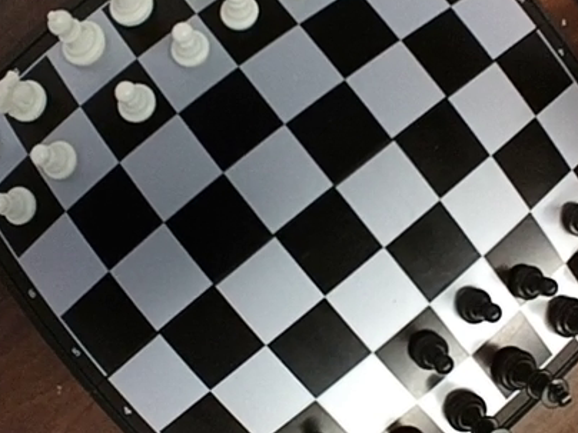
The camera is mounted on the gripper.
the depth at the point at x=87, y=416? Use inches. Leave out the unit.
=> 8
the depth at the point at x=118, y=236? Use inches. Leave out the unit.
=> 8
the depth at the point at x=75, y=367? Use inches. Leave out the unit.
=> 8
